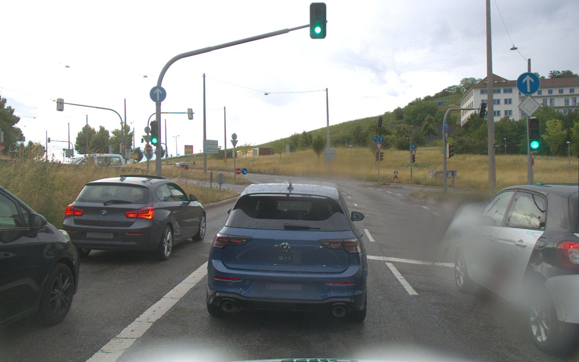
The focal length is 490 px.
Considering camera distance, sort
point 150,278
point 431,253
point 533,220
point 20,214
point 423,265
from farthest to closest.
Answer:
point 431,253 > point 423,265 > point 150,278 > point 533,220 > point 20,214

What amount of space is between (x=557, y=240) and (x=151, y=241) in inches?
240

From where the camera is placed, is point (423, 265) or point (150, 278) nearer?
point (150, 278)

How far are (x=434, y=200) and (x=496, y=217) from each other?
20365 mm

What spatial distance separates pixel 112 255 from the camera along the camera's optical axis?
8.63 meters

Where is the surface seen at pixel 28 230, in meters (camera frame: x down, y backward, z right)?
(0.46, -4.51, -2.46)

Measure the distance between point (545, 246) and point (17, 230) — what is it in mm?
4940

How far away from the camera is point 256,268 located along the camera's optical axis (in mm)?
4769

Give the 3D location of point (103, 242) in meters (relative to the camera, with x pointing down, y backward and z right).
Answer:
(1.01, -8.03, -3.15)

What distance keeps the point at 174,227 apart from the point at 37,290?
14.4ft

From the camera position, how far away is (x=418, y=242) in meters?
12.5

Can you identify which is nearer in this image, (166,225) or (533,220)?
(533,220)

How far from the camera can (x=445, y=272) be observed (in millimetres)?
8393

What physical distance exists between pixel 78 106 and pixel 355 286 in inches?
1607

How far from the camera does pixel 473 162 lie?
70.9 metres

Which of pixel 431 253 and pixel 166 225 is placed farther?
pixel 431 253

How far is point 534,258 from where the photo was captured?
4899mm

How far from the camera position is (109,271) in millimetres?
7836

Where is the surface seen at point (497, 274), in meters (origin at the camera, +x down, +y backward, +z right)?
(1.08, -5.74, 2.39)

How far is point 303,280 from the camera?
187 inches

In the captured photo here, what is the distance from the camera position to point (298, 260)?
4.77m

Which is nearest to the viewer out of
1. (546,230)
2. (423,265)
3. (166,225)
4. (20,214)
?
(20,214)

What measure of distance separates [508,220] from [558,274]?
1317 mm
